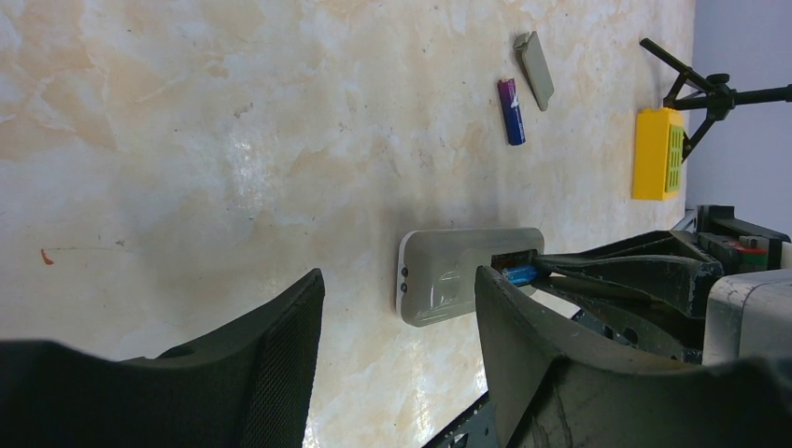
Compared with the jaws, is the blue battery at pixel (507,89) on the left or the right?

right

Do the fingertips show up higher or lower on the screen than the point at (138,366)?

In the photo, the fingertips appear higher than the point at (138,366).

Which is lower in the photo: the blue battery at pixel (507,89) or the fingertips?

The fingertips are lower in the photo.

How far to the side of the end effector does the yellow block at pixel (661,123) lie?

28.1 cm right, approximately.

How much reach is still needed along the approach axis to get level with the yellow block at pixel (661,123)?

That'd be 28.3 cm.

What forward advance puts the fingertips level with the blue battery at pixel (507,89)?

15.0 cm in the pointing direction.

